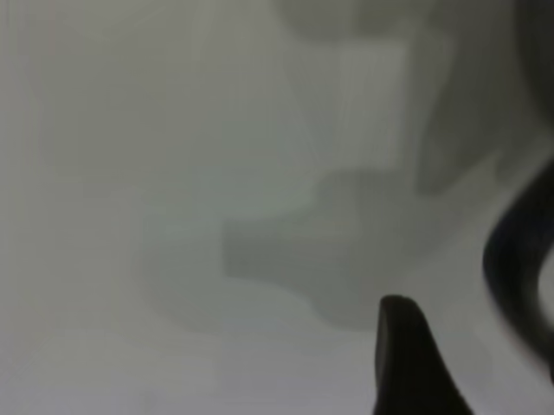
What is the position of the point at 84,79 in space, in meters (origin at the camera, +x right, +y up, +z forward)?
(-0.068, 0.046, 0.184)

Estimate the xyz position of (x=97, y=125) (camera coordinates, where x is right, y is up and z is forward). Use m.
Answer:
(-0.066, 0.031, 0.189)

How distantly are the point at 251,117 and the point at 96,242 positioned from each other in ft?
0.278

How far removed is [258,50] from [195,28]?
0.023 metres

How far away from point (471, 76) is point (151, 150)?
10.9 cm

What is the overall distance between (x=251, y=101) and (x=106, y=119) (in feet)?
0.176

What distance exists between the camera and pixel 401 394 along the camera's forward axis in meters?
0.084

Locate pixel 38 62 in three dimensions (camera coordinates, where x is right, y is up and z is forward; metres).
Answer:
(-0.084, 0.052, 0.185)

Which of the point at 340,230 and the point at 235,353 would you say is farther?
the point at 235,353

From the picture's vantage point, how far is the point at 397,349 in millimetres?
99

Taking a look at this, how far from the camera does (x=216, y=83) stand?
174 mm

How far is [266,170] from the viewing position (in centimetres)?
18.1

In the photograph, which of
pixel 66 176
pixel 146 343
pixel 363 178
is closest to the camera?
pixel 363 178

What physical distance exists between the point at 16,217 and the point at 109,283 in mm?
45

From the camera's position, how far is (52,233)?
0.691 ft

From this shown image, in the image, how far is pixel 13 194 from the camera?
20.8cm

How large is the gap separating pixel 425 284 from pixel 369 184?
40mm

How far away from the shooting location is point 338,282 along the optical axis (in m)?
0.190

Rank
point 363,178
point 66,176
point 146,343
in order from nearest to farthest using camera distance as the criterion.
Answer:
point 363,178 → point 66,176 → point 146,343

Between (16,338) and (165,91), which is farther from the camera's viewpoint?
(16,338)

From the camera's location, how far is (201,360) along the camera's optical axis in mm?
218

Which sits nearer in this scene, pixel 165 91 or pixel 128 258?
pixel 165 91

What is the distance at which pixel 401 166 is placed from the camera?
6.69 inches
